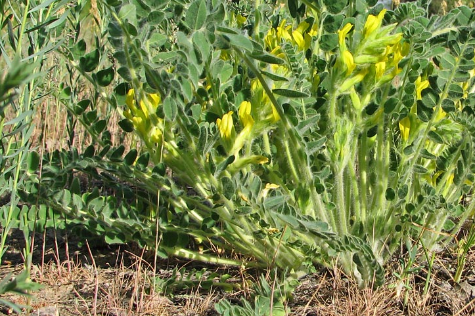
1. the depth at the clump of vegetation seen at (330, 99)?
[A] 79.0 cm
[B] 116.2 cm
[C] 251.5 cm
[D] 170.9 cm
[A] 79.0 cm
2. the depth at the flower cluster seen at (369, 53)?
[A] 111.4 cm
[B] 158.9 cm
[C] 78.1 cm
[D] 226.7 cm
[C] 78.1 cm
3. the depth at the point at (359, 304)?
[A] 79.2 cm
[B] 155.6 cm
[A] 79.2 cm
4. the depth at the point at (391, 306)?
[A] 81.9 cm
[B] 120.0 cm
[A] 81.9 cm
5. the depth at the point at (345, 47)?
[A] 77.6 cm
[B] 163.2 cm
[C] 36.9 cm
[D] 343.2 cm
[A] 77.6 cm
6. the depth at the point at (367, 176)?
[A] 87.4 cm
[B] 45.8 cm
[A] 87.4 cm
